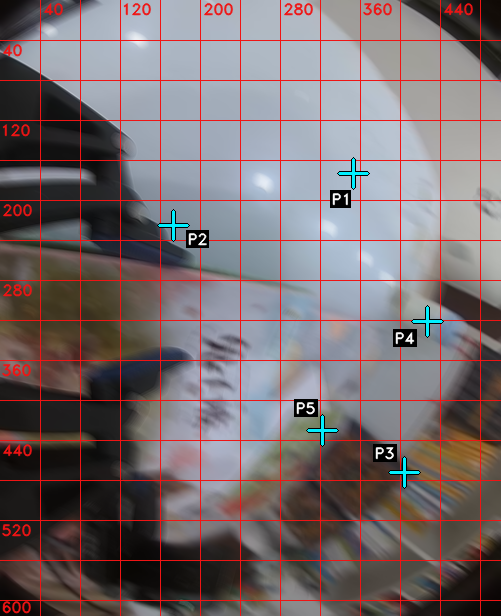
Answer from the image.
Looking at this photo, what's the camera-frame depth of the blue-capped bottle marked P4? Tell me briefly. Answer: It's 33.0 cm away.
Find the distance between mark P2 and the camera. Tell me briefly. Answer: Close to 14.0 cm.
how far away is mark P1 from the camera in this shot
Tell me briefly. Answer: Depth: 20.6 cm.
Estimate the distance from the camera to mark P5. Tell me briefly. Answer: Somewhere near 35.9 cm.
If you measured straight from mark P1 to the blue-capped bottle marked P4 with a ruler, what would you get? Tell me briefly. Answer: I get 29.9 cm.
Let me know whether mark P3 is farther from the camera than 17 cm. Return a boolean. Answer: True
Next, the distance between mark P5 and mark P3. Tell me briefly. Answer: Roughly 26.3 cm.
